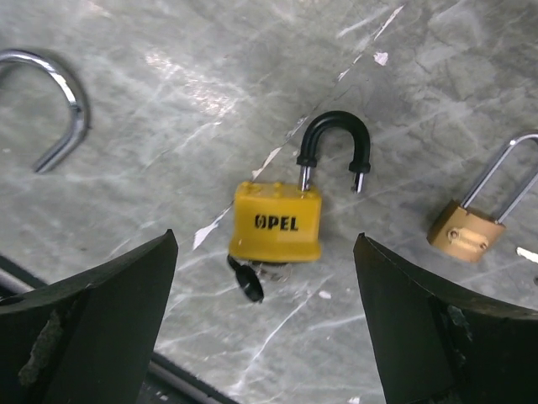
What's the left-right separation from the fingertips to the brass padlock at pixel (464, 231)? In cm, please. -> I'd say 10.5 cm to the right.
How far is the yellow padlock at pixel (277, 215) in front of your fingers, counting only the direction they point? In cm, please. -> Around 1.8 cm to go.
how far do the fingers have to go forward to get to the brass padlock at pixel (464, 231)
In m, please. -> 0.018 m or so.
